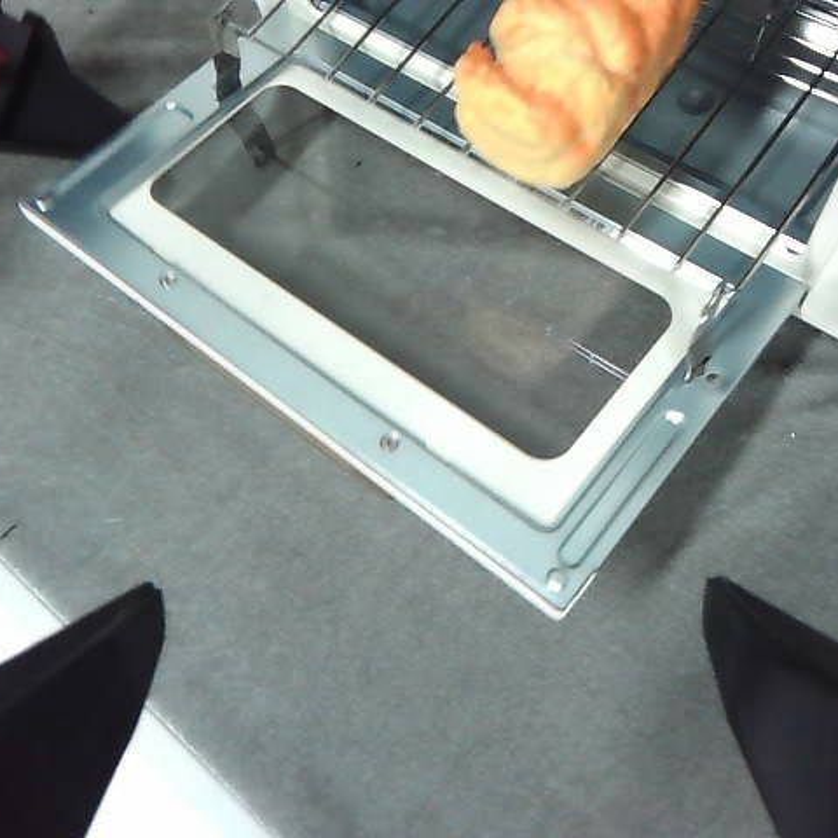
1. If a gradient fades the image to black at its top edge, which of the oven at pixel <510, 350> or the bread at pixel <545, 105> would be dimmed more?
The bread.
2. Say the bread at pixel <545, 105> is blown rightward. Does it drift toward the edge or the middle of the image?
The edge.
